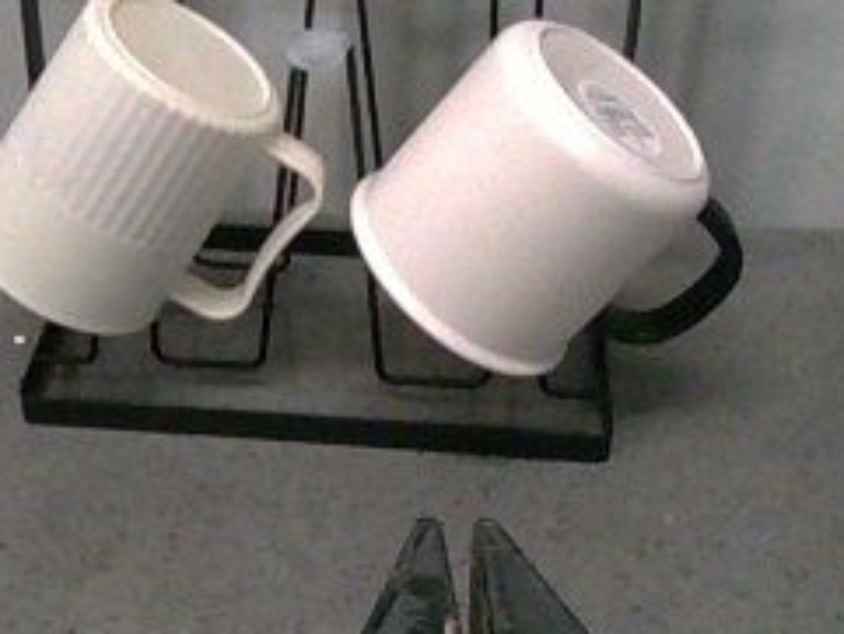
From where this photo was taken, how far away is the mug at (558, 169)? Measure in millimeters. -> It's 428 mm away.
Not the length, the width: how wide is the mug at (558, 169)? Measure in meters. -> Probably around 0.110 m.
